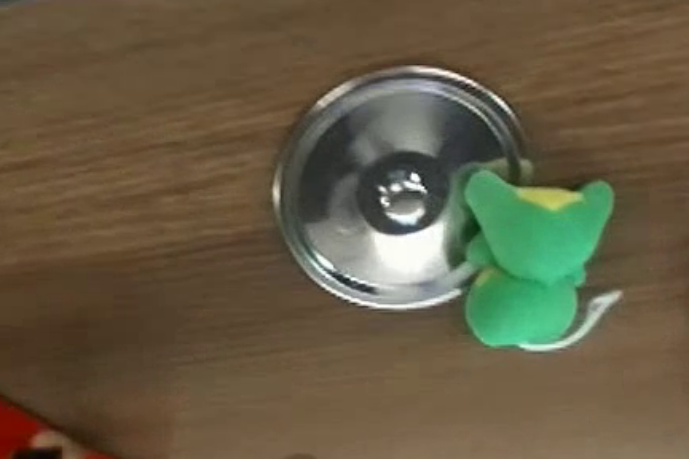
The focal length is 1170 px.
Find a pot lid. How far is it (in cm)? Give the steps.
Position in the image: (358, 188)
Opposite edges: (333, 293), (452, 70)
Size in the image = √((452 − 333)² + (293 − 70)²) = 253 px
Physical size ≈ 10.0 cm
Depth = focal length × physical size / size in the image = 1170 × 10.0 / 253 = 46.2 cm
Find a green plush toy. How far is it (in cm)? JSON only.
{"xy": [533, 252], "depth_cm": 43.8}
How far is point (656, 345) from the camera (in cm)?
48.6
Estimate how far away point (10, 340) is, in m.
0.514
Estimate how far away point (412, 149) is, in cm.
45.6
